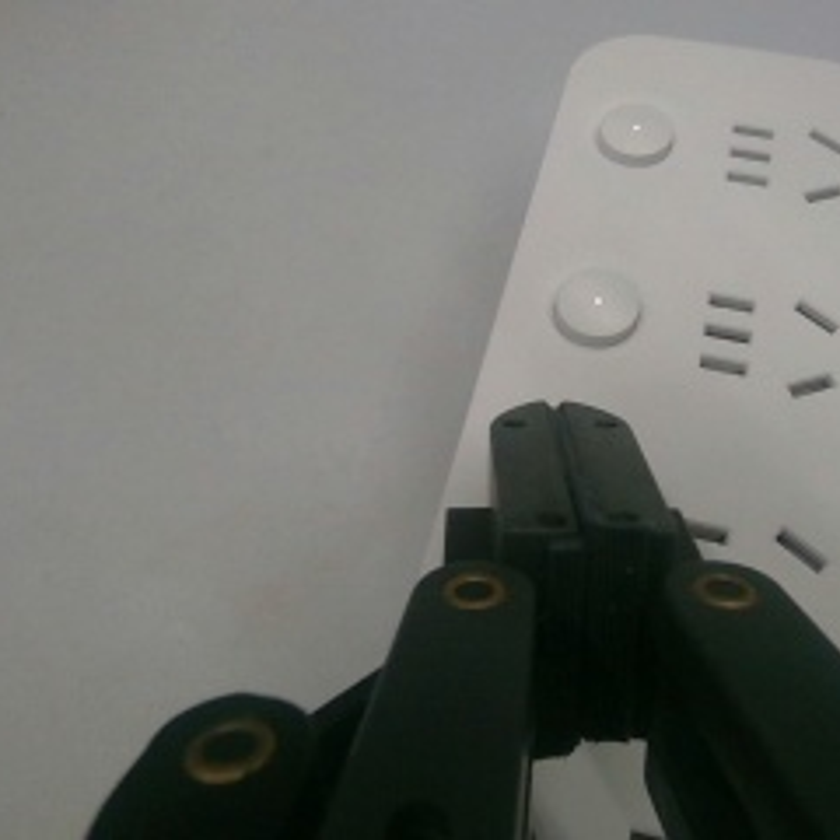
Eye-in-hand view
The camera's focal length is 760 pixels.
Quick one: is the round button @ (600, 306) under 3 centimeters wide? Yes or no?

Yes.

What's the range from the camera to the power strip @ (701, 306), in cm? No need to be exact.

13

